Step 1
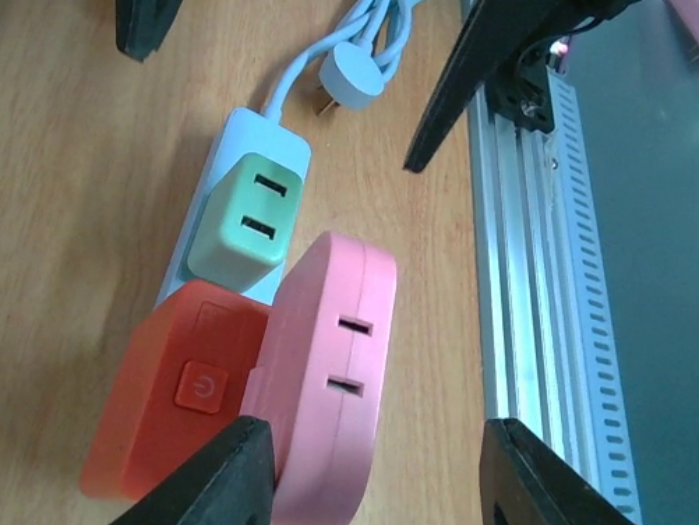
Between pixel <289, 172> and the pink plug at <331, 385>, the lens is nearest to the pink plug at <331, 385>.
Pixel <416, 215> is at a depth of 0.34 meters.
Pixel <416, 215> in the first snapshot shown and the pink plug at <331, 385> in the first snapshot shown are 0.24 meters apart.
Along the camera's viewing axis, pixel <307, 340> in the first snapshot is 0.11 meters out.
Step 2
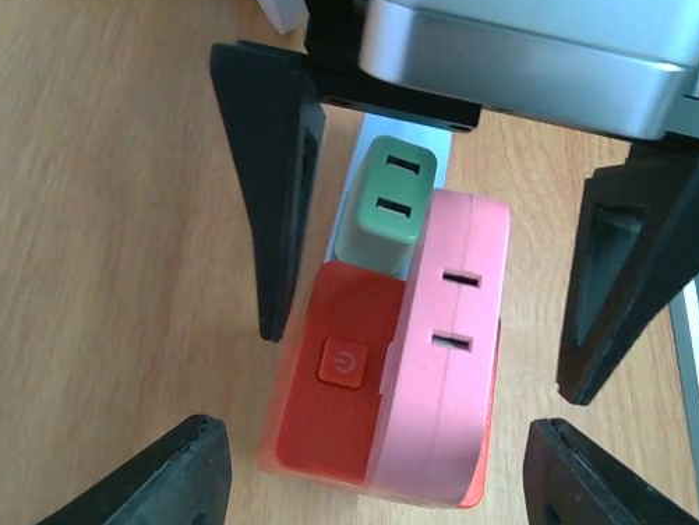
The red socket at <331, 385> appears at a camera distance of 0.15 meters.
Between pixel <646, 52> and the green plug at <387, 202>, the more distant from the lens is the green plug at <387, 202>.
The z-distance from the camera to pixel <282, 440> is 0.14 meters.
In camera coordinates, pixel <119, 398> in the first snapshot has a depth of 0.17 meters.
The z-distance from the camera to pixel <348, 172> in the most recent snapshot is 0.26 meters.
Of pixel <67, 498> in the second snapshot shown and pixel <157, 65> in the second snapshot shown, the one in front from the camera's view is pixel <67, 498> in the second snapshot shown.
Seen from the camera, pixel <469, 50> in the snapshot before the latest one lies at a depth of 0.15 meters.
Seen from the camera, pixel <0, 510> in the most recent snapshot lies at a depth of 0.19 meters.
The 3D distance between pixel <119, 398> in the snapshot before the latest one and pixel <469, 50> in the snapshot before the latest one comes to 0.15 meters.
